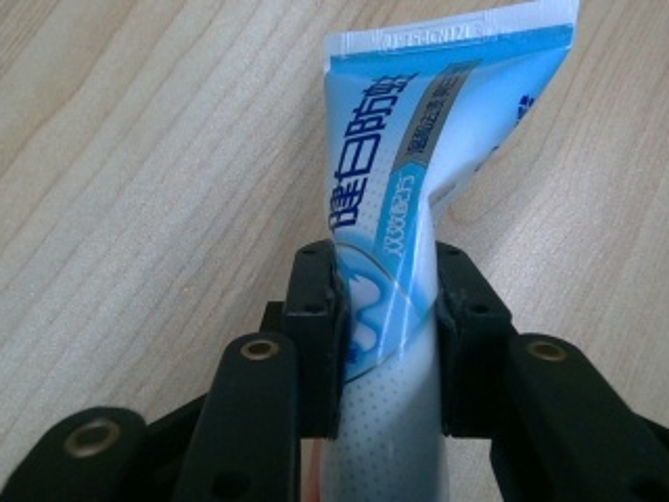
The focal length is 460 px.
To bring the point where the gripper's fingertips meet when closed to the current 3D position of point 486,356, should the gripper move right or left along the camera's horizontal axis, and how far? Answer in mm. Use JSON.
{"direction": "right", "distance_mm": 17}

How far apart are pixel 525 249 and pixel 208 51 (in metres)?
0.11

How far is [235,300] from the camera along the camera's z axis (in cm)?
11.9

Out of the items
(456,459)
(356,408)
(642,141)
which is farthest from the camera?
(642,141)

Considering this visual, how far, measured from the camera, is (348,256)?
0.285ft

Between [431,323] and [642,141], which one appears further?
[642,141]

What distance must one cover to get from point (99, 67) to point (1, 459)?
105 mm

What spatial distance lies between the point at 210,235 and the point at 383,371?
65mm

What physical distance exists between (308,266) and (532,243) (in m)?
0.07

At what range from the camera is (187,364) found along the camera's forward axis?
0.12m

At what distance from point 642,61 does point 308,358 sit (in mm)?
138

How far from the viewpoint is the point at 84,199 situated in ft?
0.40

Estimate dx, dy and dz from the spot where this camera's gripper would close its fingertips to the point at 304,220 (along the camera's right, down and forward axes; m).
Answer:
(-0.017, -0.016, 0.010)

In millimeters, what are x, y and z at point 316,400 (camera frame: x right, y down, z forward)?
(-3, 26, 78)

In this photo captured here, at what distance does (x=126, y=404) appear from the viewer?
113 mm

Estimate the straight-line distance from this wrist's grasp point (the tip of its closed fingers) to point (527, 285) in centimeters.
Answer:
4.5

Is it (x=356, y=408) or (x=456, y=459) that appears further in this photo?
(x=456, y=459)

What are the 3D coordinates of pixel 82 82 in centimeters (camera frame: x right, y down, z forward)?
(-7.0, -4.7, 12.6)

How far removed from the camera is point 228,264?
0.12 meters

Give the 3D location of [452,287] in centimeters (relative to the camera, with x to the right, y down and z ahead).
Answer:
(2.2, 0.7, 8.4)

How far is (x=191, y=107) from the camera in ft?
0.41

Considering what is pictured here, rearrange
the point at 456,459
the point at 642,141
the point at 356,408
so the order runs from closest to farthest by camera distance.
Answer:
the point at 356,408 < the point at 456,459 < the point at 642,141

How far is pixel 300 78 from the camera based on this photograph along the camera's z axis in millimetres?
130

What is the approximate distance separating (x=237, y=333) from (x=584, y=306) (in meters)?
0.09

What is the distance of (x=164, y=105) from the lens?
12.6cm

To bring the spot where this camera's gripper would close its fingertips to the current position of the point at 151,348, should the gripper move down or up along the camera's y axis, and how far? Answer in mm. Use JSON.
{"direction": "down", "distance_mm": 17}
